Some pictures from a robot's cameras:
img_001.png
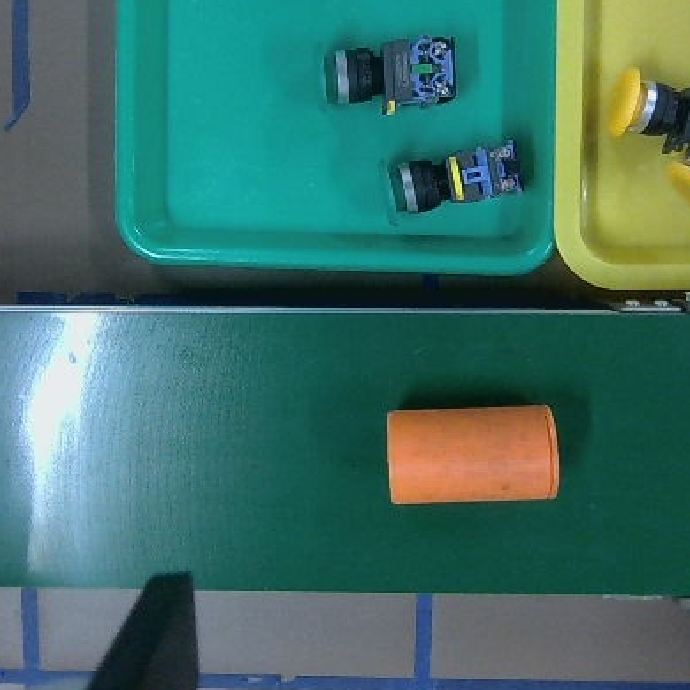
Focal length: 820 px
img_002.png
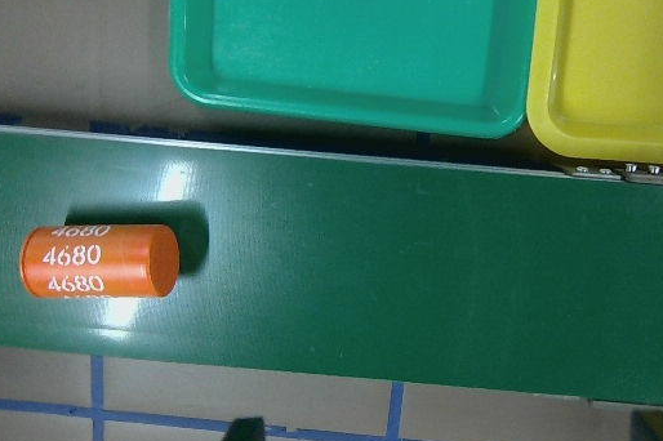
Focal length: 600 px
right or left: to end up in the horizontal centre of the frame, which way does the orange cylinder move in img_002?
right

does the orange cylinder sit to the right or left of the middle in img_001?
right

